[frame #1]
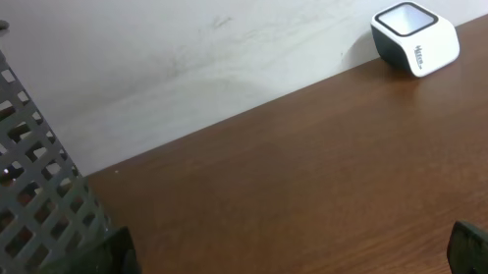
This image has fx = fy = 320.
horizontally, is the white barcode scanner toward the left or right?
right
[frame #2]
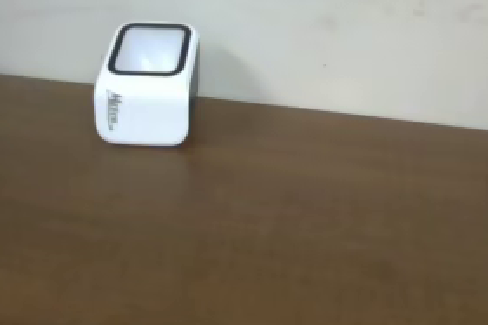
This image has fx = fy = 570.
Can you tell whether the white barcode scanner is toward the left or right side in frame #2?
left
